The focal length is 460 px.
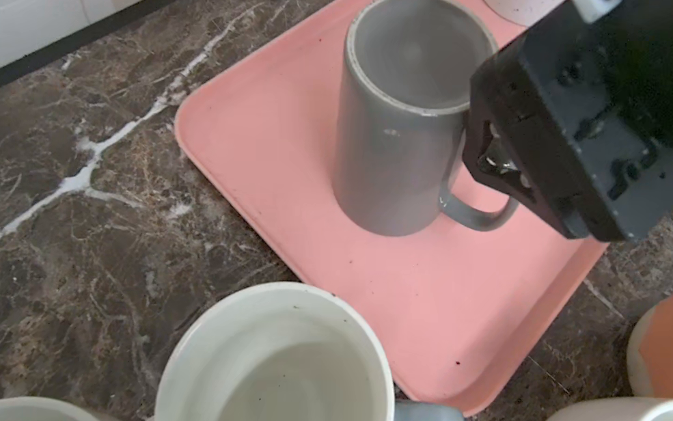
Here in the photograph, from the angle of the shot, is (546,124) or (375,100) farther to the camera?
(375,100)

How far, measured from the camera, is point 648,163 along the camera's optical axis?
0.129m

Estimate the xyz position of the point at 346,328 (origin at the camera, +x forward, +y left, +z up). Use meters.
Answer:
(0.186, -0.005, -0.045)

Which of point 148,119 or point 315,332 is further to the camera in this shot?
point 148,119

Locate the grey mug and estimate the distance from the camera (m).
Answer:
(397, 152), 0.225 m

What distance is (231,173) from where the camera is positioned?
315 mm

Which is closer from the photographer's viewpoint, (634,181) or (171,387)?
(634,181)

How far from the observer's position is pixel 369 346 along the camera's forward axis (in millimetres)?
174

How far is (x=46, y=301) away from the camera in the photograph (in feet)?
0.915

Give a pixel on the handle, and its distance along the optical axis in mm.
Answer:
[476, 220], 283 mm

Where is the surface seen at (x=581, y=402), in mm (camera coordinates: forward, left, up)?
(260, -148, -108)

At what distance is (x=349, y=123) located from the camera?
0.235m

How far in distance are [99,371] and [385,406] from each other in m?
0.177

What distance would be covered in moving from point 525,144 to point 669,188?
44mm

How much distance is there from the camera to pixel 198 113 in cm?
33.2

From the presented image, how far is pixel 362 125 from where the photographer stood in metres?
0.225

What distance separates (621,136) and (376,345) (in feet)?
0.347

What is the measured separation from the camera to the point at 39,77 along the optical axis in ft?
1.139

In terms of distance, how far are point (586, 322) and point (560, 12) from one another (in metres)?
0.219

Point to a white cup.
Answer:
[275, 408]
